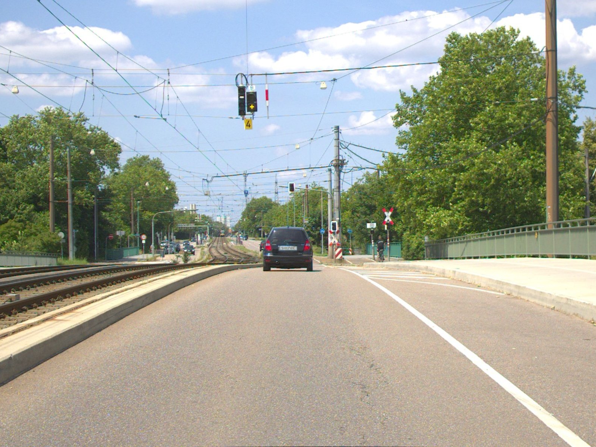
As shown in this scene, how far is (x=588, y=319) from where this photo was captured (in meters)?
18.3

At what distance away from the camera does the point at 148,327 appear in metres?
16.8

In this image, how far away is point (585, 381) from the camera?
11.3 metres

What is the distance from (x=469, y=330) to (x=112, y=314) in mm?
4647

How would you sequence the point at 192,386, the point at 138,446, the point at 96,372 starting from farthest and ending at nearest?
the point at 96,372
the point at 192,386
the point at 138,446

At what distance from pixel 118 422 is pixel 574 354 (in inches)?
245

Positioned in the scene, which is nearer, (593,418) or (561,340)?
(593,418)

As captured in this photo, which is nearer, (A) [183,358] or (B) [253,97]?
(A) [183,358]

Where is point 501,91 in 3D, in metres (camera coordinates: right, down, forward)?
(12.51, -8.05, 78.36)

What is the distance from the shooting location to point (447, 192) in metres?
77.1

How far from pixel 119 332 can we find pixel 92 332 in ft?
3.71

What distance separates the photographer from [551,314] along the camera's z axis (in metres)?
19.3

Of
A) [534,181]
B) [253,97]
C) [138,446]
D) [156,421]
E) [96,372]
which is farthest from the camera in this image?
[534,181]

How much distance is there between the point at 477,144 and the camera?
74.6 meters

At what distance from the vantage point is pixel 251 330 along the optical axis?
1637cm

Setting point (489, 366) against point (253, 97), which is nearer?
point (489, 366)

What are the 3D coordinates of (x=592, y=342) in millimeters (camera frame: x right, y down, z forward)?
(3452, 1381, 14926)

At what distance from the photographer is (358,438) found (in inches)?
332

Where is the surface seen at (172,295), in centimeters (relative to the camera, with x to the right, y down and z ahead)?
(-229, 131, 2321)

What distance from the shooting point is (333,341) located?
49.1 ft

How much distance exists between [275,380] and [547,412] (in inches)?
108

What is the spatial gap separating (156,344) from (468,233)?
61.2 metres

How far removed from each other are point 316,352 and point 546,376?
9.59 feet
